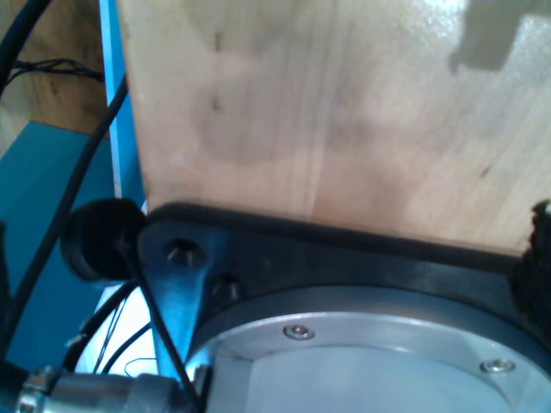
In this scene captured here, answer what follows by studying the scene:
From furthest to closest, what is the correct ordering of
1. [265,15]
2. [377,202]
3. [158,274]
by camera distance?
[158,274], [377,202], [265,15]

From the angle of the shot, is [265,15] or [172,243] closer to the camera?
[265,15]

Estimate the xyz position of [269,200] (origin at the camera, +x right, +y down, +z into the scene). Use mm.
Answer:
(-1, -2, 134)

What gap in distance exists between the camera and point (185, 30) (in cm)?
10.5

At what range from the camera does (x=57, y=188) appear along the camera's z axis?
1.38 m

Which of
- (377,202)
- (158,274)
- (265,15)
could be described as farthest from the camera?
(158,274)

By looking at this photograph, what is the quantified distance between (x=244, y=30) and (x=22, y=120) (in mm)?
1443

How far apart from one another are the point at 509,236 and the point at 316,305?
0.05m

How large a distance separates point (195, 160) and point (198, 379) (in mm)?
65

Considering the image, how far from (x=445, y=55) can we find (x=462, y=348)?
77mm

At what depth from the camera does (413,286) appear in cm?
13.6

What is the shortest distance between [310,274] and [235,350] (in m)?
0.03

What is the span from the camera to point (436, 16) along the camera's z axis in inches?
3.75

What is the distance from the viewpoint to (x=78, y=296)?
1182mm

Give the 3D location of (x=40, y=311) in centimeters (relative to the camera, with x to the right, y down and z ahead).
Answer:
(-50.3, 21.8, 114.0)

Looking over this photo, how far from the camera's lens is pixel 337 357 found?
138 millimetres

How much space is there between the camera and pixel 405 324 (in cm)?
13.3

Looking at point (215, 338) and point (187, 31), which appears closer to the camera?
point (187, 31)

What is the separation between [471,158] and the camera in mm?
116

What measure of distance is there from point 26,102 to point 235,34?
1.39m

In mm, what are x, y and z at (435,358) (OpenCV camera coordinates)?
(43, 39, 140)

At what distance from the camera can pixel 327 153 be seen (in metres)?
0.12

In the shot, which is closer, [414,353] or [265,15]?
[265,15]
